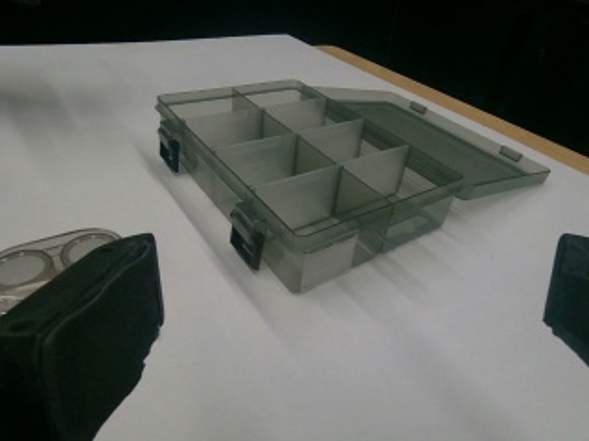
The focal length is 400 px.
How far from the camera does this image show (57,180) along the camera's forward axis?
284 millimetres

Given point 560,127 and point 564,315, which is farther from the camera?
point 560,127

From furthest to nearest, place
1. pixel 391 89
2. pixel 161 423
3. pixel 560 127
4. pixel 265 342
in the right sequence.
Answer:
pixel 560 127
pixel 391 89
pixel 265 342
pixel 161 423

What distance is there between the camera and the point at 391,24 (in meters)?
1.462

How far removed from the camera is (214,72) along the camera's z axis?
495 millimetres

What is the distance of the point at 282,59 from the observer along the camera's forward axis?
571 millimetres

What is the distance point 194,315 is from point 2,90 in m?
0.348

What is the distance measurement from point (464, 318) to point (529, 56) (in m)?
1.415

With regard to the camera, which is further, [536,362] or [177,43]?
[177,43]

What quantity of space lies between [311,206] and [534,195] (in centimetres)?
20.4

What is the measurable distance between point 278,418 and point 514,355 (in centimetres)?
12.1

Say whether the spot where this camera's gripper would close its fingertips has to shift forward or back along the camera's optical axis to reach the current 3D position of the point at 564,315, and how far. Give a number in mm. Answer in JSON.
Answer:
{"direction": "back", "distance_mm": 34}

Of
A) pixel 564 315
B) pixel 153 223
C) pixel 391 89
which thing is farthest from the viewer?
pixel 391 89

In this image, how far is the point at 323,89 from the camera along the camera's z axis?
395 mm

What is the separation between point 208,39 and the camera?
2.018 feet

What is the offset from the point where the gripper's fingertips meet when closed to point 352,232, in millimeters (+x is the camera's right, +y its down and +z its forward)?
(14, 0, 90)

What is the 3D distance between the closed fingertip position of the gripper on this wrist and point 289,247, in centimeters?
8.4

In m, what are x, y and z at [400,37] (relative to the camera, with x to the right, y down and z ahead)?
(0.392, -0.677, 1.450)

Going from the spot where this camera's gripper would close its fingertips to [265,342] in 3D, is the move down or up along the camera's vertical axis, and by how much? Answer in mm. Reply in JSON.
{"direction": "down", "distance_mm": 51}

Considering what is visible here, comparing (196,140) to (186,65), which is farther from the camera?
(186,65)

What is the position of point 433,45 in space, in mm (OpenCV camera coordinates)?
(499, -630, 1399)

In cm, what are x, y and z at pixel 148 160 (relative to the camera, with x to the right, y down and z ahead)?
(-11.2, -4.6, 31.5)

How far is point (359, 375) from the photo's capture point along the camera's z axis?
0.585ft

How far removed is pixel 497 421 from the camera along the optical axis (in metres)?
0.165

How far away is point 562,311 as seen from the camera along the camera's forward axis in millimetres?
78

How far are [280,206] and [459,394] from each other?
135 mm

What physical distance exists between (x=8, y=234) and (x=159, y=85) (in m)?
0.259
